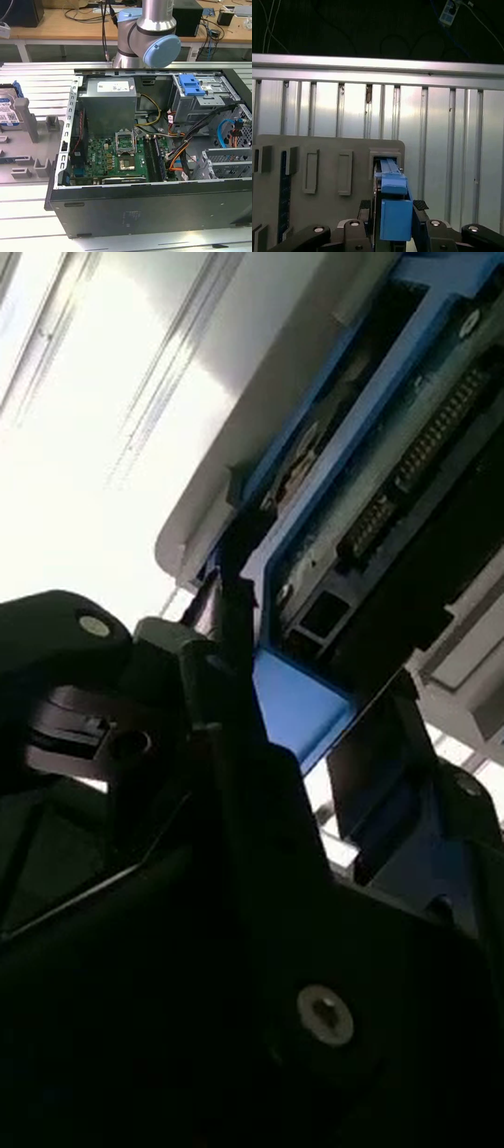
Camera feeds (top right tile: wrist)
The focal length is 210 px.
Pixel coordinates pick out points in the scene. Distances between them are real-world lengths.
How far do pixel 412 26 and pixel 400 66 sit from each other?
0.977 meters

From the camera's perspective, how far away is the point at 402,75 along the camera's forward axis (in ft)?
0.986

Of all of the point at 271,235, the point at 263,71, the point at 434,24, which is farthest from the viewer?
the point at 434,24

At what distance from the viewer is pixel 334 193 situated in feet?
0.926

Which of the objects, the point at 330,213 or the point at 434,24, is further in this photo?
the point at 434,24

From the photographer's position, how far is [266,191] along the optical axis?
11.20 inches

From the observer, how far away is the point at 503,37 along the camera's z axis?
1148 mm

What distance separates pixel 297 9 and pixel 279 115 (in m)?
1.114

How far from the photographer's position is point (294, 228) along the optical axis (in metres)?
0.281

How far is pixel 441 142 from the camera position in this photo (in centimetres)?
29.7

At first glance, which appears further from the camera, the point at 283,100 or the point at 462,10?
the point at 462,10

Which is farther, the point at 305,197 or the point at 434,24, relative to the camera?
the point at 434,24

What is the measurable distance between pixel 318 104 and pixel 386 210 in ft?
0.676

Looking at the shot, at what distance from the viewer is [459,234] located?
0.108m

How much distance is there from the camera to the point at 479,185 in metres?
0.295

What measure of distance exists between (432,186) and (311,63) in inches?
9.67

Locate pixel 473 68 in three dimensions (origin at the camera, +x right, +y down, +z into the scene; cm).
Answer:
(13.7, -8.2, 29.7)

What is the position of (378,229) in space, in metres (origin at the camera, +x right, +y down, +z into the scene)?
(0.000, 0.070, 0.138)

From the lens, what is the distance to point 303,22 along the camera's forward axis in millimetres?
1157

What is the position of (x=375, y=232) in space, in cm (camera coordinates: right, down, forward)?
(-0.2, 7.2, 13.9)

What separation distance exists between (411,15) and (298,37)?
637mm

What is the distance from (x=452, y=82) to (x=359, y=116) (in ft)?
0.463

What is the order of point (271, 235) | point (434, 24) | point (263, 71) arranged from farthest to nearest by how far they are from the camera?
point (434, 24)
point (263, 71)
point (271, 235)
